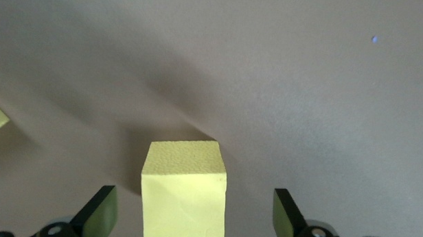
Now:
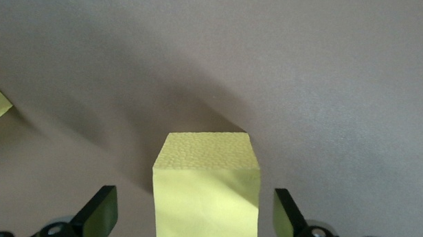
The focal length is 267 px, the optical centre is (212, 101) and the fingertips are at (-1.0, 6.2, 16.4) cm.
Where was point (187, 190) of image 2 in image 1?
[168, 190]
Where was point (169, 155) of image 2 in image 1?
[154, 162]
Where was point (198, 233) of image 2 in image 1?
[177, 225]
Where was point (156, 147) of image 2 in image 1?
[140, 154]
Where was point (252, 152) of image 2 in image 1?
[220, 159]
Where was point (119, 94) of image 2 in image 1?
[108, 103]
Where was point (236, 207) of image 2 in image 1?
[208, 203]
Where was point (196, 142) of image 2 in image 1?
[175, 151]
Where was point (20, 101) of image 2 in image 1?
[17, 115]
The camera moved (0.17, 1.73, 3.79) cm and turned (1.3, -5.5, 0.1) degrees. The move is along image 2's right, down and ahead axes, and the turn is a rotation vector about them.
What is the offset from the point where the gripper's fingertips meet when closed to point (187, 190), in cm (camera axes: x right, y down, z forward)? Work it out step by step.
Match in image 1: (168, 190)
Lens distortion: small
Without the rotation = (168, 190) rotated by (-1.3, 5.5, -0.1) degrees = (194, 196)
Parallax in x = 194 - 187 = 7 px, too small to triangulate
Estimated depth: about 14.3 cm
Right of the camera = (x - centre x) * depth / focal length = (187 - 212) * 14.3 / 267 = -1.3 cm
Down from the camera = (y - centre y) * depth / focal length = (190 - 101) * 14.3 / 267 = 4.8 cm
Offset = (right, down, depth) - fingertips = (-1.3, 4.8, 14.3) - (-1.0, 6.2, 16.4) = (-0.3, -1.4, -2.1) cm
Between the fingers? maybe
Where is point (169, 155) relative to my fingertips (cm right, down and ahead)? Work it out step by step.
Match in image 1: (154, 162)
Lens distortion: small, but there's too little parallax to triangulate reliably
Estimated depth: about 15.9 cm
Right of the camera = (x - centre x) * depth / focal length = (169 - 212) * 15.9 / 267 = -2.6 cm
Down from the camera = (y - centre y) * depth / focal length = (155 - 101) * 15.9 / 267 = 3.2 cm
Offset = (right, down, depth) - fingertips = (-2.6, 3.2, 15.9) - (-1.0, 6.2, 16.4) = (-1.6, -3.0, -0.5) cm
Between the fingers? no
